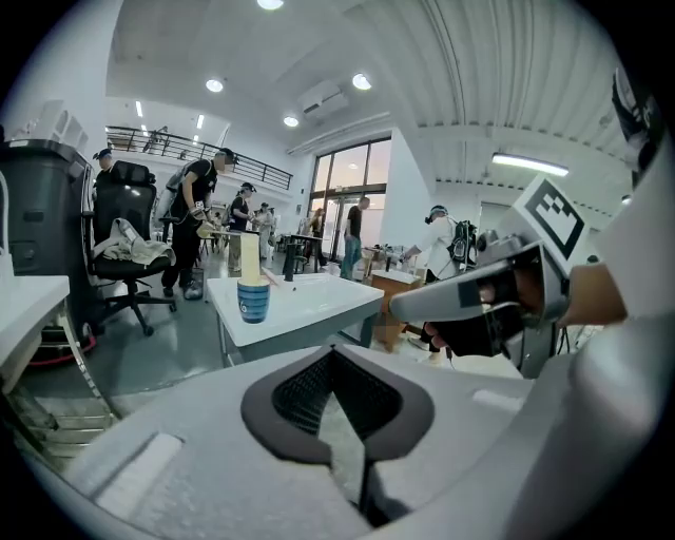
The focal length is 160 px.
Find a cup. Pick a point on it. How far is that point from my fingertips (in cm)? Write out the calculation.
Where the fingertips would meet: pixel (346, 340), depth ≈ 11.0 cm
Cup: pixel (251, 296), depth ≈ 31.8 cm
Forward = object depth − fingertip depth = 31.8 − 11.0 = 20.8 cm
Right of the fingertips ≈ -18.9 cm
Down from the fingertips ≈ 1.0 cm
Total distance = √(forward² + right² + down²) = √(20.8² + (-18.9)² + 1.0²) = 28.1 cm
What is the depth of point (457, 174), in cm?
261.1
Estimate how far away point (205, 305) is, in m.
1.176
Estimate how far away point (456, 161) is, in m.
2.219
